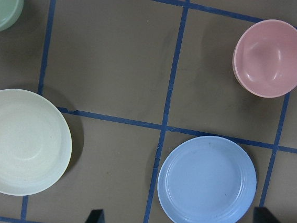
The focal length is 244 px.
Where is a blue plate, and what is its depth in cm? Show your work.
Position in the image: (206, 184)
Edges: (157, 184), (256, 184)
Span in the image = 256 - 157 = 99 px
True span ~ 20.2 cm
Depth = focal length * true span / span in the image = 244 * 20.2 / 99 = 49.8 cm
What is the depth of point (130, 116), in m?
0.485
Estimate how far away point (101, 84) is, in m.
0.474
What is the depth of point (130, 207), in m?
0.509
